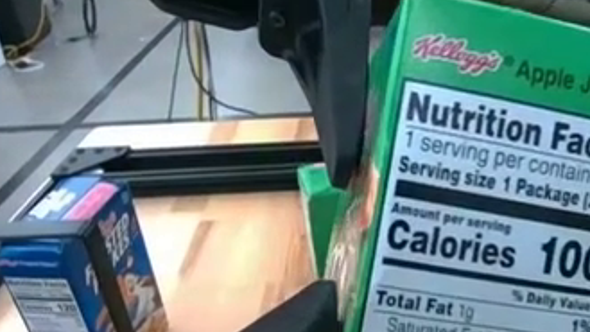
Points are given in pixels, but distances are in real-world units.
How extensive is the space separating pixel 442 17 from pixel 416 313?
4.2 centimetres

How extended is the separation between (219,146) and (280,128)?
83 mm

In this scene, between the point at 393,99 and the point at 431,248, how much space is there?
0.85 inches

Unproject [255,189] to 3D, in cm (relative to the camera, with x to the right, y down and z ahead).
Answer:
(-3.7, 2.4, 59.7)

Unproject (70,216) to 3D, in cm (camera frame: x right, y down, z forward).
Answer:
(-12.1, 2.9, 34.7)

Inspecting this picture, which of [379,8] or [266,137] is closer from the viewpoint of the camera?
[379,8]

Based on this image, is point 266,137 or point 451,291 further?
point 266,137

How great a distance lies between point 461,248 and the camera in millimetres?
79

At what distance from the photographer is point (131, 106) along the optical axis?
326.4 cm

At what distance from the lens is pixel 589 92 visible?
0.08 metres

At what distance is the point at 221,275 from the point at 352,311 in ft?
1.36

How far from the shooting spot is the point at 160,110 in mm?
3162

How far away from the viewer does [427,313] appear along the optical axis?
79 millimetres

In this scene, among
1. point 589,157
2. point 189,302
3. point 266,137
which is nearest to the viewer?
point 589,157

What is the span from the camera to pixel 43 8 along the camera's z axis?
4675 mm

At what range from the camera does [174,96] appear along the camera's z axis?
3341 mm

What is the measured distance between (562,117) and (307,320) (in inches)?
1.88

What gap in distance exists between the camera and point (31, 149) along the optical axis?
2.94 metres

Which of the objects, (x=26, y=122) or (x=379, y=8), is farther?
(x=26, y=122)

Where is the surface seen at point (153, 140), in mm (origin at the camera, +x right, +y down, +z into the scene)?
(-157, -27, 710)

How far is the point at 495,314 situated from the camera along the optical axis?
0.257 feet

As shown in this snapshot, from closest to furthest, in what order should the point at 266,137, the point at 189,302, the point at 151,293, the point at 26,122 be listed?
the point at 151,293 → the point at 189,302 → the point at 266,137 → the point at 26,122

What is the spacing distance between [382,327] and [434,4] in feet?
0.15
